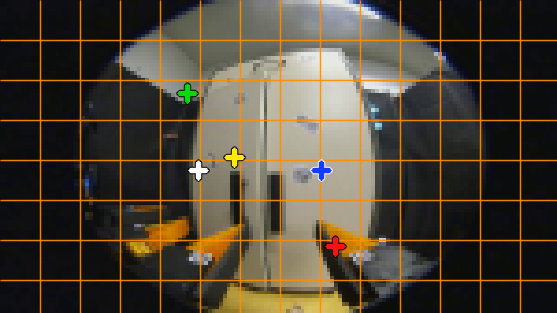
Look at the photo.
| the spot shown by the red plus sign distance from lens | 8.0 cm |
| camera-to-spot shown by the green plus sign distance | 131.7 cm |
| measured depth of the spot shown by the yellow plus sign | 28.8 cm |
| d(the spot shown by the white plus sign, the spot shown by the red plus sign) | 38.6 cm |
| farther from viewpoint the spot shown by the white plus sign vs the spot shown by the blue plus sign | The spot shown by the white plus sign |
